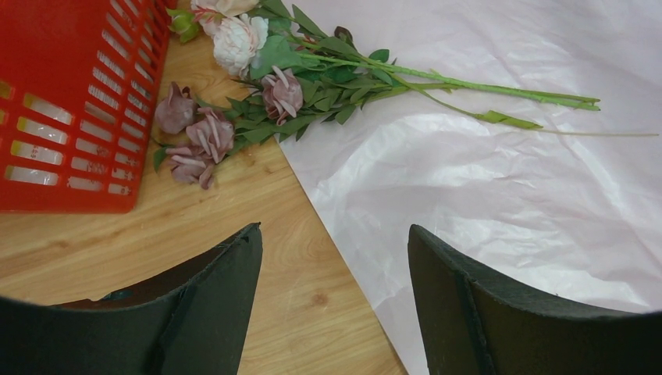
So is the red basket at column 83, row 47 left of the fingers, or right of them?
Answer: left
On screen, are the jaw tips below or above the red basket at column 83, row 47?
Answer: below
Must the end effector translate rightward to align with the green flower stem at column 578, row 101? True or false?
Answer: true
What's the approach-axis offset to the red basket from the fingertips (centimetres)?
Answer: 15.6cm
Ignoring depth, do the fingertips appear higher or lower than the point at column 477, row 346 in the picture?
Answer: higher
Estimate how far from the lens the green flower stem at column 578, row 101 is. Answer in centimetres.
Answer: 35.8cm
